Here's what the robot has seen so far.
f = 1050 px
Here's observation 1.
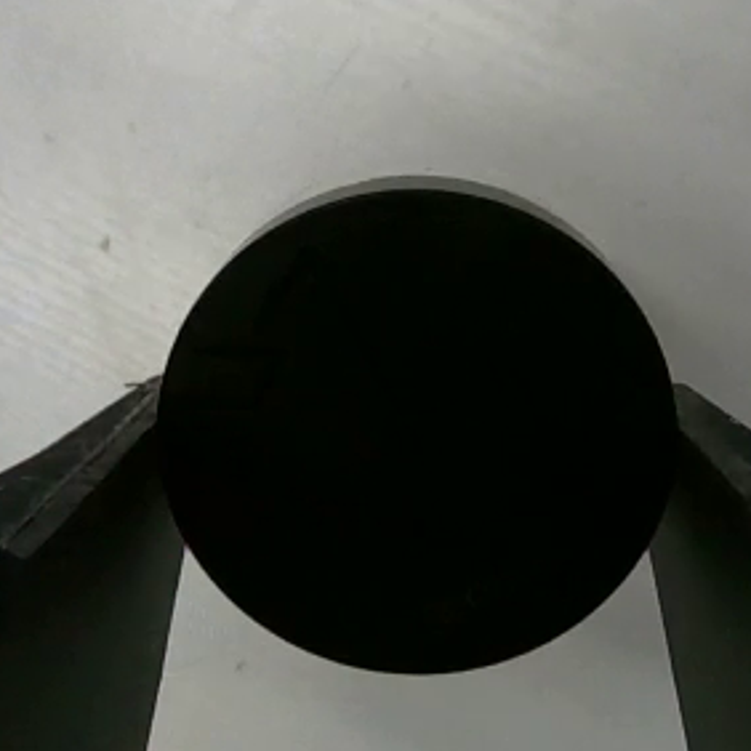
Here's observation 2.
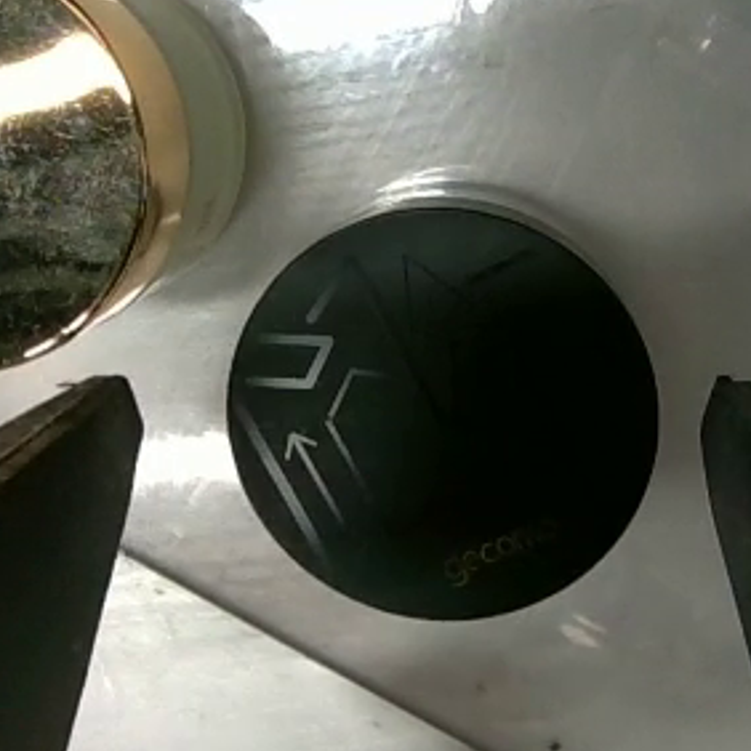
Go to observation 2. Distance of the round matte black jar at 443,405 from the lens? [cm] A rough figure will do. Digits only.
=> 15
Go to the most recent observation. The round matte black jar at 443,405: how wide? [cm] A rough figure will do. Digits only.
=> 6
